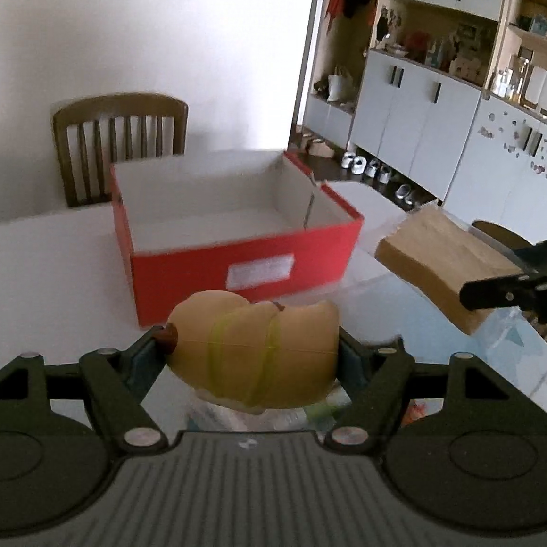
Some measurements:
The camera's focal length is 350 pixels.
In the depth comparison of the open red box and the toy hot dog, the closer one is the toy hot dog.
Looking at the bagged bread slice and the white table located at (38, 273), what sits nearer the lens is the bagged bread slice.
The physical length of the toy hot dog comes to roughly 6 cm.
